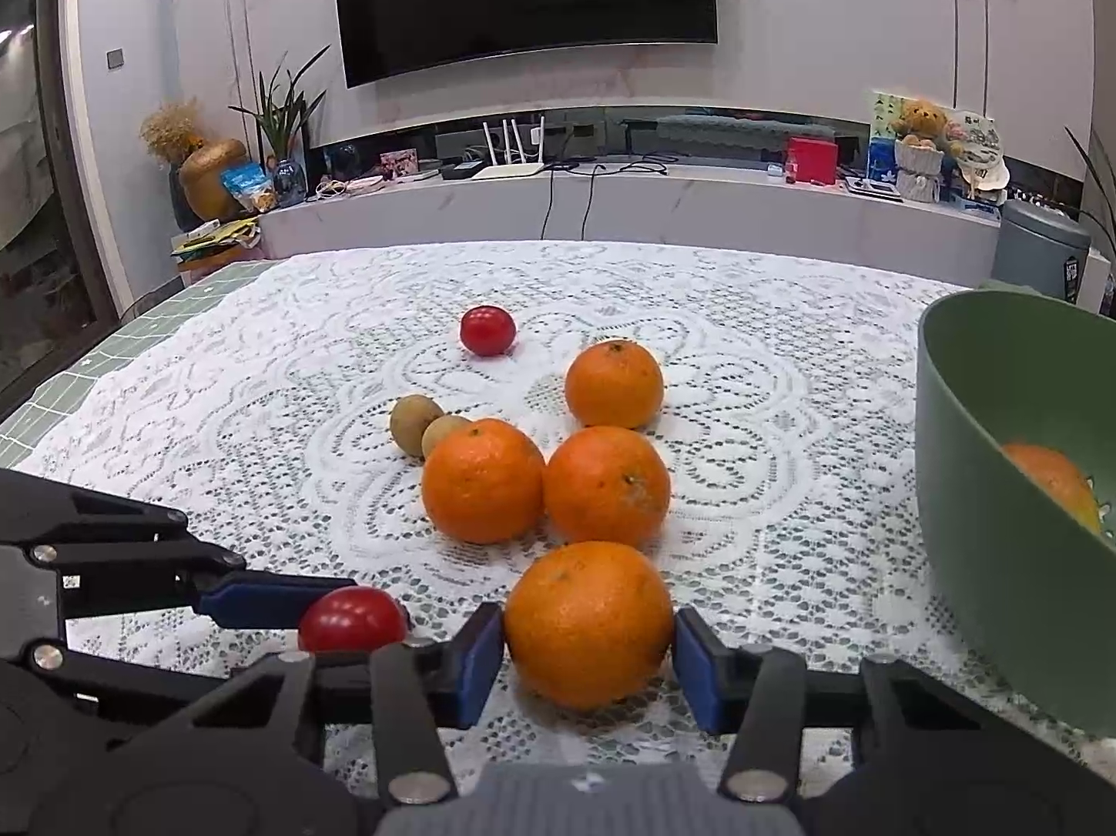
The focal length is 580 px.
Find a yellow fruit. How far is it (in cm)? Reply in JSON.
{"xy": [412, 412], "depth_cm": 24.5}
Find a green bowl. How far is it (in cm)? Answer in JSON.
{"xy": [1011, 388], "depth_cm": 20.8}
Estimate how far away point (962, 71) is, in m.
1.065
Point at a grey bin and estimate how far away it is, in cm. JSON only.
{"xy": [1037, 242], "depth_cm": 93.4}
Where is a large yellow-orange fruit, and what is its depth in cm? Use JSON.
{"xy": [588, 617], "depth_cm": 12.9}
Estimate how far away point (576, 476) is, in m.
0.187
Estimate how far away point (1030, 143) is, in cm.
110.9
